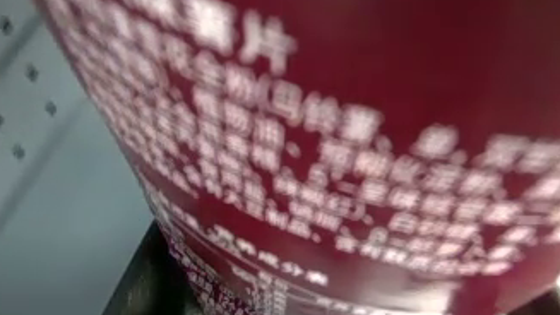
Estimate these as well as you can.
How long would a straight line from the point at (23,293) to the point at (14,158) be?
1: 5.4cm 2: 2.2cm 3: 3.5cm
1: 5.4cm
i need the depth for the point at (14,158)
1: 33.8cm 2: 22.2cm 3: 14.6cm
2: 22.2cm
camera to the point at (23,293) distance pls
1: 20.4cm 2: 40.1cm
1: 20.4cm
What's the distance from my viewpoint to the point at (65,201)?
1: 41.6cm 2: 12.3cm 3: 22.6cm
3: 22.6cm
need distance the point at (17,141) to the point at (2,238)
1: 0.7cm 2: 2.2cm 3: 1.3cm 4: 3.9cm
4: 3.9cm
